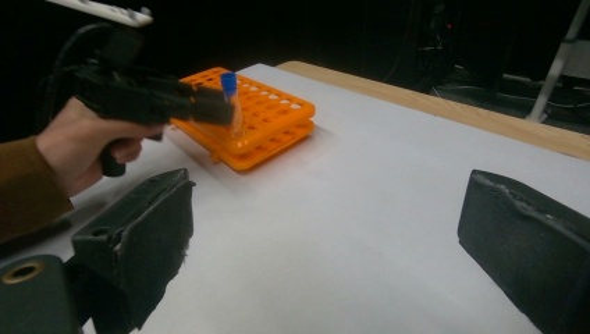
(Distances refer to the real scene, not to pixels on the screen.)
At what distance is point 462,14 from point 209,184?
6.638 ft

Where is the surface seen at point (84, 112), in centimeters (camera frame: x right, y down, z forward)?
(-18.5, -4.8, 26.4)

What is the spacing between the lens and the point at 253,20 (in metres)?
1.34

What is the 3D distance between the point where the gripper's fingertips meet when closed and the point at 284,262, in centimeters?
16.2

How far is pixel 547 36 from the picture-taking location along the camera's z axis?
164.2 centimetres

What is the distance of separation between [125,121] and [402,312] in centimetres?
27.9

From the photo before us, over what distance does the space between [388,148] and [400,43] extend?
1.27 m

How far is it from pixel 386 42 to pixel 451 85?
685mm

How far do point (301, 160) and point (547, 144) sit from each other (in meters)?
0.31

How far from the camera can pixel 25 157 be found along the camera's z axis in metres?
0.25

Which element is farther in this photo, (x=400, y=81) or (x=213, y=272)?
(x=400, y=81)

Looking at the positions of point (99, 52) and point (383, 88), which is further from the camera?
point (383, 88)

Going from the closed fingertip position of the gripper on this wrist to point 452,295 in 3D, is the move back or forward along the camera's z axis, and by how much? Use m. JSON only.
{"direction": "forward", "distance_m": 0.107}

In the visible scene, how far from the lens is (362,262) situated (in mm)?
249

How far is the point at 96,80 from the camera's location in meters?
0.25

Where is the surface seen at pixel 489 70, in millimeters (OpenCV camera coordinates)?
(986, -487, 1520)

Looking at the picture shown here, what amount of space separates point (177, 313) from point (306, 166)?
0.658 feet

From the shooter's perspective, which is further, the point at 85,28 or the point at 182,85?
the point at 182,85

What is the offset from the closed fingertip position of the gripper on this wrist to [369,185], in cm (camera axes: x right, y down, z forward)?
(7.1, 1.4, 20.8)

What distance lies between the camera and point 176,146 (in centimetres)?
41.8

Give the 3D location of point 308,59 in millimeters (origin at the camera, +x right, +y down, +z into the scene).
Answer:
(78, -605, 1703)

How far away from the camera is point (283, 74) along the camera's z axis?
594 millimetres

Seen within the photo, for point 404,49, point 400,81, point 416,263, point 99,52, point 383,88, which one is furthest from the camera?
point 400,81

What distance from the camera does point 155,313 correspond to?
229mm

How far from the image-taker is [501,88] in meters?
1.79

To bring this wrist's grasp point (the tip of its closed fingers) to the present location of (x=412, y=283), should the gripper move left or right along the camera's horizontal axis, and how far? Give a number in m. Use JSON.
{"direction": "right", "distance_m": 0.081}

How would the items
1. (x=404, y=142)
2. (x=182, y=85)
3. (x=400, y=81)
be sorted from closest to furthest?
(x=182, y=85), (x=404, y=142), (x=400, y=81)
